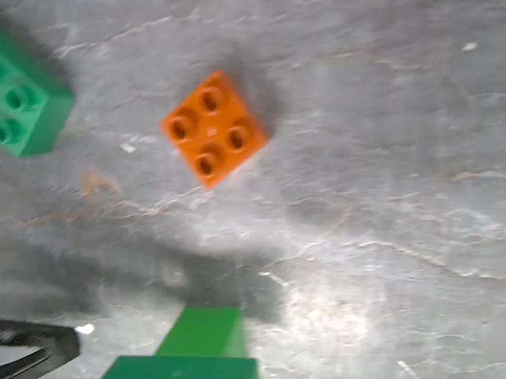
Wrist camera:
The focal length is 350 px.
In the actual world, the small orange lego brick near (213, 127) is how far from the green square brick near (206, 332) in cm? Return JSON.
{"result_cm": 8.8}
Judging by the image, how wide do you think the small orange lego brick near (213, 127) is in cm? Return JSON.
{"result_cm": 3.2}
